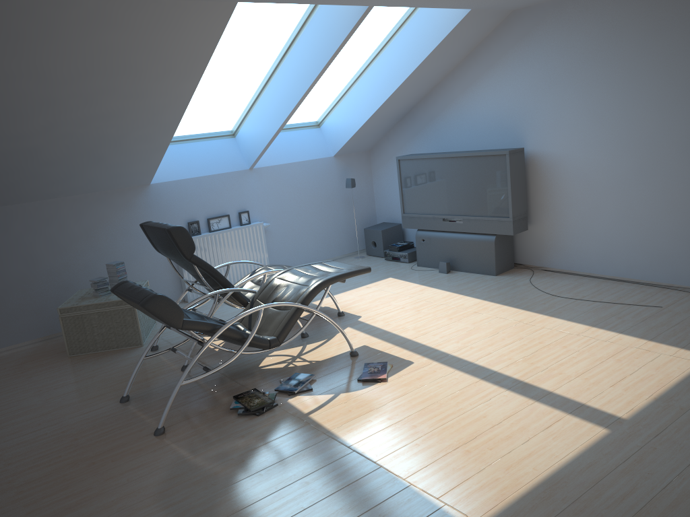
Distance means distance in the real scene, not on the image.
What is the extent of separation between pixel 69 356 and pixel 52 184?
1.77m

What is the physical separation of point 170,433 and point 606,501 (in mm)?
2740

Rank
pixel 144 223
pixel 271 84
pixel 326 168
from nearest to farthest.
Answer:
pixel 144 223 → pixel 271 84 → pixel 326 168

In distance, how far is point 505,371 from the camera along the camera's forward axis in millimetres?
4445

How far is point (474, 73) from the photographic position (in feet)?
23.6

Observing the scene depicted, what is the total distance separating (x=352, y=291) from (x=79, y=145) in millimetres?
3308

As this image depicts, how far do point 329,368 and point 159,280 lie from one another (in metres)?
3.26

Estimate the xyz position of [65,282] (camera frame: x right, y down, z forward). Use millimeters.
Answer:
(-3098, 265, 6627)

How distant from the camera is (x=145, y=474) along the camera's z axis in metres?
3.62

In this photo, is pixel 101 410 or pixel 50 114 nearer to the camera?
pixel 101 410

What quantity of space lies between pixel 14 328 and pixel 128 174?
2.04m

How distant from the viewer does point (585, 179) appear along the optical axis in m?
6.35

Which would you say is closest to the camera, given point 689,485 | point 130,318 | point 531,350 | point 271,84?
point 689,485

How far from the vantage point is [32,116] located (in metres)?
4.96

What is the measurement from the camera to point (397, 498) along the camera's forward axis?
3.11 m

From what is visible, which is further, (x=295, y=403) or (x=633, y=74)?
(x=633, y=74)

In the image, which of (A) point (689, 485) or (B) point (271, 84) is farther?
(B) point (271, 84)

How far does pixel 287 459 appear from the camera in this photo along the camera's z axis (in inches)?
142

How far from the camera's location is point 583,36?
602cm

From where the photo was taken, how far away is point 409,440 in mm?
3654

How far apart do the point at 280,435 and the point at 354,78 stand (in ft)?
17.5

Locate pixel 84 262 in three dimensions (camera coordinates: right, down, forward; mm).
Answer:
(-2931, 42, 6725)

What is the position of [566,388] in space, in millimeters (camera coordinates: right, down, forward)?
(1514, 887, 4088)
